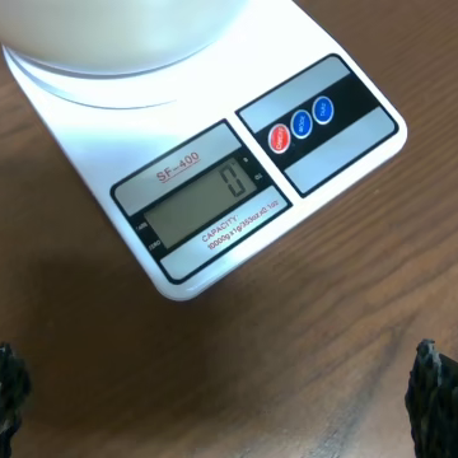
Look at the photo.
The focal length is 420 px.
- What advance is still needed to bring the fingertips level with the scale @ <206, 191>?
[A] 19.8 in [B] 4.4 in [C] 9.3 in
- B
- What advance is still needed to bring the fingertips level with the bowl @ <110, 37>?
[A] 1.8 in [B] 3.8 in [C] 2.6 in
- B
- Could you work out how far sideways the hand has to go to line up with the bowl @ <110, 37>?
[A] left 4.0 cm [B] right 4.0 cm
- A
